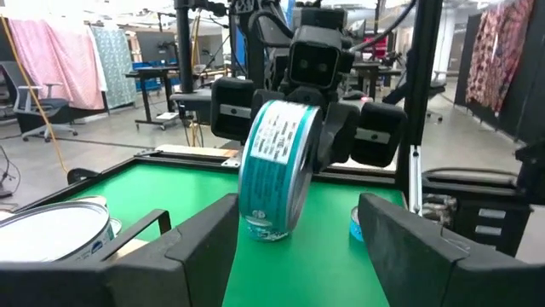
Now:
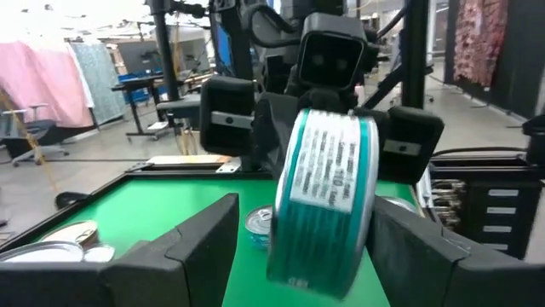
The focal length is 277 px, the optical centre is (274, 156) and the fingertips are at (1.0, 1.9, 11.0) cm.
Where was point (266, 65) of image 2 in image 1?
[274, 63]
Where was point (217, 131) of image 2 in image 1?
[224, 120]
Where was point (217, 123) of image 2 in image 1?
[224, 113]
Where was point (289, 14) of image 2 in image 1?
[297, 23]
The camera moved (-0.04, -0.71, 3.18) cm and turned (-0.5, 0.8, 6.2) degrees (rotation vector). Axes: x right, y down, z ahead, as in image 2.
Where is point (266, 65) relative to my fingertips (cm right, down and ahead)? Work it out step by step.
Same point in image 1: (274, 63)
Lens distortion: small
With the camera's turn undone = (274, 63) rotated by (0.5, -0.8, -6.2) degrees = (260, 61)
Shift in x = 260 - 266 = -6 px, too small to triangulate
Depth: about 31.2 cm
Right of the camera = (x - centre x) * depth / focal length = (266 - 274) * 31.2 / 277 = -0.9 cm
Down from the camera = (y - centre y) * depth / focal length = (65 - 156) * 31.2 / 277 = -10.2 cm
From the fingertips = (right, down, depth) - fingertips = (-0.9, -10.2, 31.2) - (1.0, 1.9, 11.0) = (-1.9, -12.1, 20.2) cm
Between the fingers? no
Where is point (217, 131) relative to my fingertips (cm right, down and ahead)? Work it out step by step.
Same point in image 1: (224, 120)
Lens distortion: small
With the camera's turn undone = (224, 120) rotated by (0.5, -0.8, -6.2) degrees = (216, 123)
Shift in y = 123 - 131 = -8 px, too small to triangulate
Depth: about 22.9 cm
Right of the camera = (x - centre x) * depth / focal length = (217 - 274) * 22.9 / 277 = -4.7 cm
Down from the camera = (y - centre y) * depth / focal length = (131 - 156) * 22.9 / 277 = -2.1 cm
From the fingertips = (right, down, depth) - fingertips = (-4.7, -2.1, 22.9) - (1.0, 1.9, 11.0) = (-5.7, -4.0, 11.9) cm
Between the fingers? no
